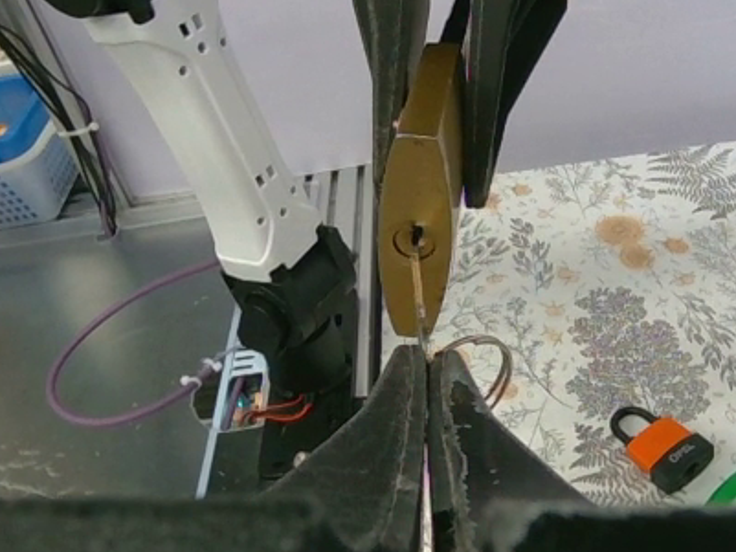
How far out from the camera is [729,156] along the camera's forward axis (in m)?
0.78

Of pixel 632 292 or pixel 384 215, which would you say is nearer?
pixel 384 215

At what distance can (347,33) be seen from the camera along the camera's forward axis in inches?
31.28

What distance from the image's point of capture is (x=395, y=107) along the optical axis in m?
0.19

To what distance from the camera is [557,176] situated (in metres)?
0.81

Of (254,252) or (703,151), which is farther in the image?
(703,151)

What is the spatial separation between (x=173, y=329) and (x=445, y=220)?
24.36 inches

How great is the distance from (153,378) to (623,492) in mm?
408

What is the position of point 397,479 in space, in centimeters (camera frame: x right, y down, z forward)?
(0.3, 2.1, 8.4)

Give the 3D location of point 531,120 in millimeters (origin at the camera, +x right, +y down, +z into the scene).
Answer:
(180, -171, 854)

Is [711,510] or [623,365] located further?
[623,365]

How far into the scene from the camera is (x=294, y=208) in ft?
1.80

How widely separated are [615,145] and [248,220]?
50.8 cm

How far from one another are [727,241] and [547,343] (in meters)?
0.20

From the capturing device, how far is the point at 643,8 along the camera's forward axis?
2.498 feet

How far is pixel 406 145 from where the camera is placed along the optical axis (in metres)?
0.16

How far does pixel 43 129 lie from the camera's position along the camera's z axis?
90.9cm
